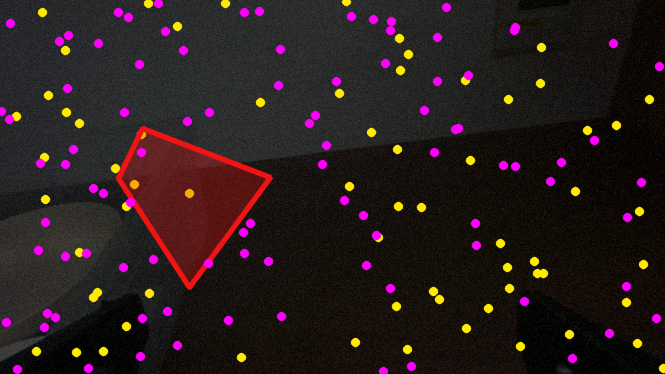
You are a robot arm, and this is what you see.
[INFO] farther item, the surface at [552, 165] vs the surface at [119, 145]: The surface at [552, 165]
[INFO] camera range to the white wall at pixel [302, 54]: 552 millimetres
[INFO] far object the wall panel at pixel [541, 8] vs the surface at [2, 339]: The wall panel at pixel [541, 8]
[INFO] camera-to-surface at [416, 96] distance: 606 millimetres
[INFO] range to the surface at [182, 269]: 366 millimetres
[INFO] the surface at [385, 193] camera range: 502 millimetres
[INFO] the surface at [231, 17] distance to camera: 517 millimetres
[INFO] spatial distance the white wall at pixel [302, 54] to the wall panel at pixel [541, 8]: 361 millimetres
